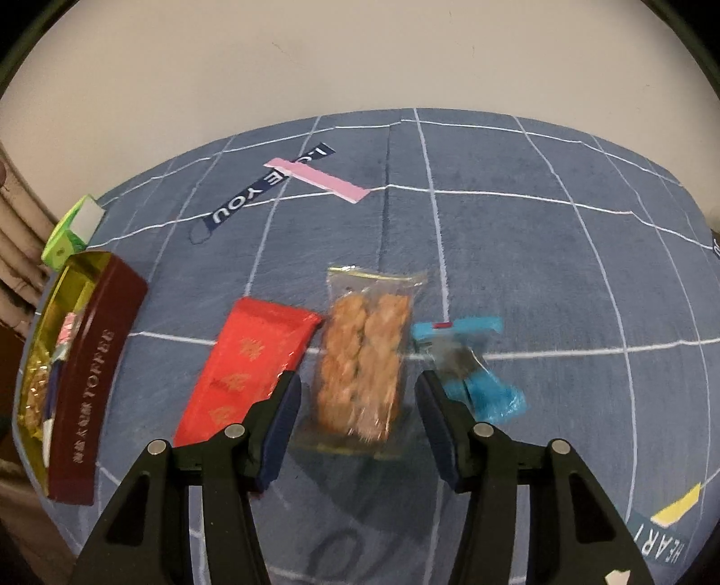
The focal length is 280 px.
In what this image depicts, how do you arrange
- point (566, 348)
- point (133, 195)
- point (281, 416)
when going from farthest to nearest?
point (133, 195), point (566, 348), point (281, 416)

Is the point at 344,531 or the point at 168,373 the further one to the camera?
the point at 168,373

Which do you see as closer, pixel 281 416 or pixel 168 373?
pixel 281 416

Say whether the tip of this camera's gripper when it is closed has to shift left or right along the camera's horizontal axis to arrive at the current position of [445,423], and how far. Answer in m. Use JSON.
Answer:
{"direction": "right", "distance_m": 0.026}

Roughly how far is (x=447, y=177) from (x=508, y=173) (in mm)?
58

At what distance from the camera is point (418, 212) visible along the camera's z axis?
0.599 feet

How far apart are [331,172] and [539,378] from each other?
21.8cm

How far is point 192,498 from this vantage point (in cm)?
11.1

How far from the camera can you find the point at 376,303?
0.435 feet

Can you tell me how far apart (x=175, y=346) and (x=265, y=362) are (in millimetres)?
90

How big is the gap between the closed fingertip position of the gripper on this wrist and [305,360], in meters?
0.034

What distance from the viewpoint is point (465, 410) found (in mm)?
83

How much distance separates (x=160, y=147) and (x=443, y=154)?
44.1 cm

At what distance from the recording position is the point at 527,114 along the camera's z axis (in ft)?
0.782

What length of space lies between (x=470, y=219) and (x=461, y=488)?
0.164 metres

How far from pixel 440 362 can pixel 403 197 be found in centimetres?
12.4

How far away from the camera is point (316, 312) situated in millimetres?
147

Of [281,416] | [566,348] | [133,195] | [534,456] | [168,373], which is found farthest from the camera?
[133,195]

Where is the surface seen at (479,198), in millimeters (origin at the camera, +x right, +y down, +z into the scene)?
(90, -80, 182)

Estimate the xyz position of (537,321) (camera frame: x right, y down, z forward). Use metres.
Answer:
(0.100, 0.009, 0.134)

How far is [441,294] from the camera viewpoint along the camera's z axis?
151 mm

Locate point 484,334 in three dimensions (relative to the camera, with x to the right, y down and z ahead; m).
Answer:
(0.066, 0.015, 0.136)

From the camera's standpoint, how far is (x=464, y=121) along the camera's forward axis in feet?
0.797

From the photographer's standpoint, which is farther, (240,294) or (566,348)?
(240,294)

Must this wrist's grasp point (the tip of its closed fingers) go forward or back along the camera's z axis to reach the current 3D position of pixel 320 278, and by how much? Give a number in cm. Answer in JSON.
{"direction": "forward", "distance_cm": 3.8}

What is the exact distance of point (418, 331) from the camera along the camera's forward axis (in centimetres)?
14.0

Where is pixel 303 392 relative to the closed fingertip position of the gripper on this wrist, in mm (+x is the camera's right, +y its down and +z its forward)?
(-30, 8, 6)
